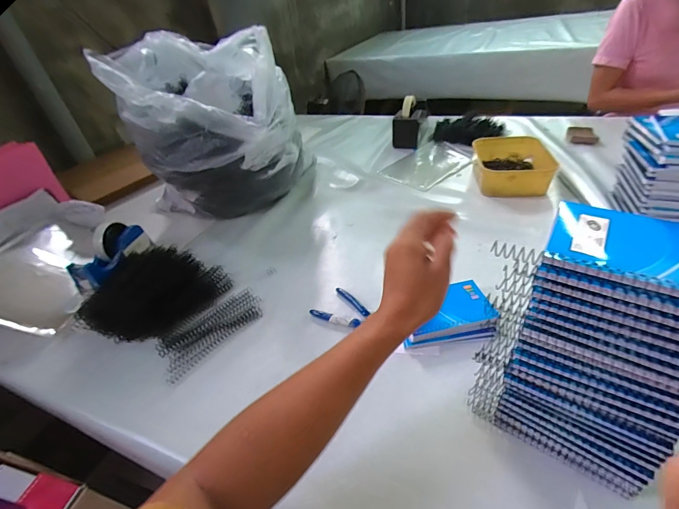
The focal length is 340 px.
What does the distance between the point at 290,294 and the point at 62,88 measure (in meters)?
1.03

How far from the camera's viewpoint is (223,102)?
0.72 metres

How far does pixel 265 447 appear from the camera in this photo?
273mm

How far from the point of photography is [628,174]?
0.63 meters

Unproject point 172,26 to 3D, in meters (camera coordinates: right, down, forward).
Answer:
(-0.661, -0.902, 1.339)

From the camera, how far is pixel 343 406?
1.002 ft

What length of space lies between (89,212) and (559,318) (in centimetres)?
86.5

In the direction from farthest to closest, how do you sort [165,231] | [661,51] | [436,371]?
[661,51]
[165,231]
[436,371]

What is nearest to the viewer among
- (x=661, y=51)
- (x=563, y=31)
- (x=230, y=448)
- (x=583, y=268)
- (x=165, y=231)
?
(x=583, y=268)

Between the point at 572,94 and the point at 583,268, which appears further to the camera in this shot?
the point at 572,94

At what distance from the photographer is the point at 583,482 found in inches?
13.49

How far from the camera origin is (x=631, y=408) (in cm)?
27.5

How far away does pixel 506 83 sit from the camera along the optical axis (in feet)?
7.34

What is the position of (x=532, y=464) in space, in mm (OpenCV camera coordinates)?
(204, 223, 359)

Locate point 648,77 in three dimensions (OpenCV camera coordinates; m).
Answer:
(0.962, -0.553, 1.053)

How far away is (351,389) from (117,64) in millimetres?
688

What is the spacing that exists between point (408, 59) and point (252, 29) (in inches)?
70.71

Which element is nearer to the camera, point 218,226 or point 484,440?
point 484,440

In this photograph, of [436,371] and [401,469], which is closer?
[401,469]

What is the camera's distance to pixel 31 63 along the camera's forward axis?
0.95 metres

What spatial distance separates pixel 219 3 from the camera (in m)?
1.46

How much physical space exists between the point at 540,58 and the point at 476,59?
0.39 meters

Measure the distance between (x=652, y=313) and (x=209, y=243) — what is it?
723 mm
